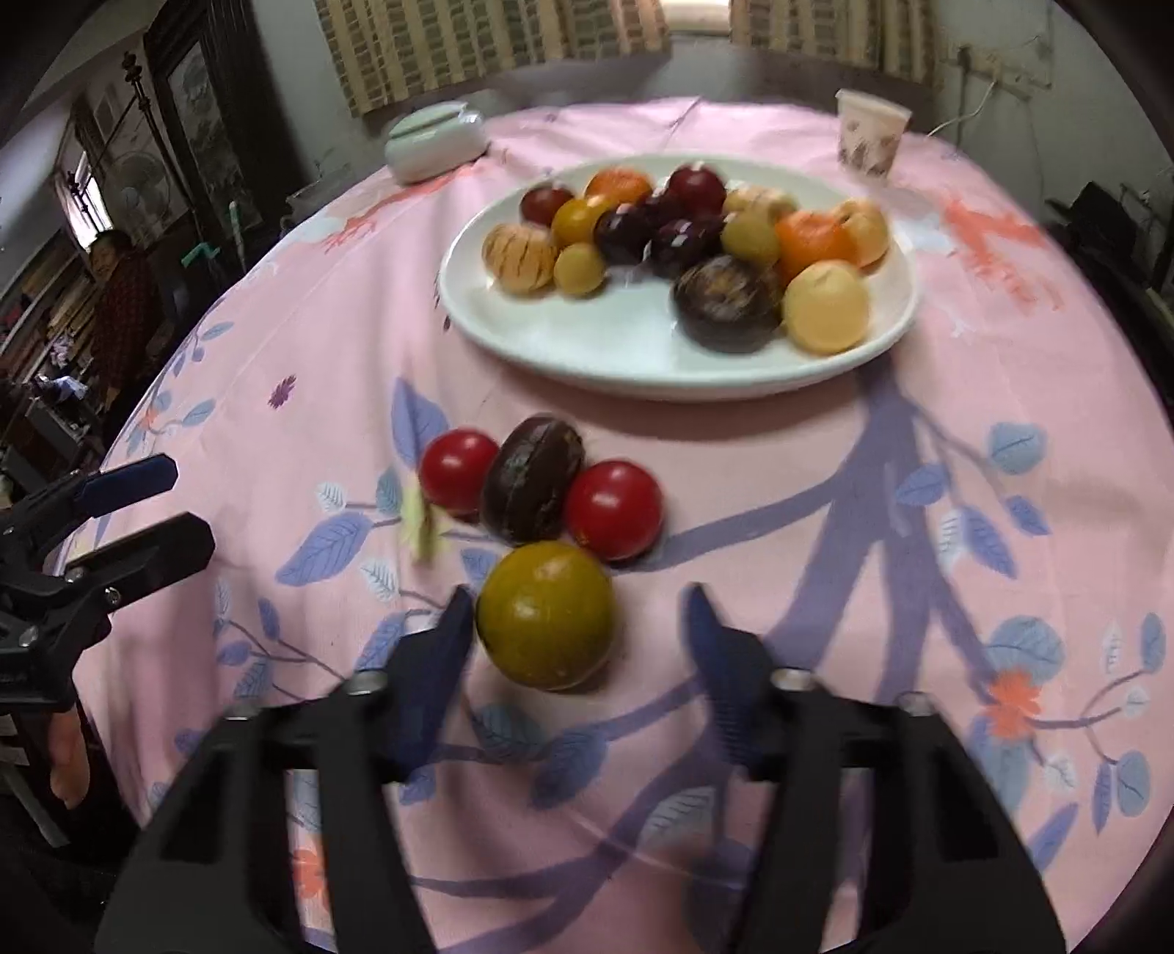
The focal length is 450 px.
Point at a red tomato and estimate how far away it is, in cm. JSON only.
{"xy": [613, 511], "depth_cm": 13.0}
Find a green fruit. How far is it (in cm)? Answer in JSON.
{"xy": [548, 601], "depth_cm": 10.7}
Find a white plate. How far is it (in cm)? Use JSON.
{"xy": [617, 343], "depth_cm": 19.3}
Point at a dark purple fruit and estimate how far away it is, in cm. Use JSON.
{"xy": [621, 230], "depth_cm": 19.5}
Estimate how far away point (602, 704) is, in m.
0.119
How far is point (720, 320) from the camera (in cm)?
16.4
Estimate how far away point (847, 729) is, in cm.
6.2
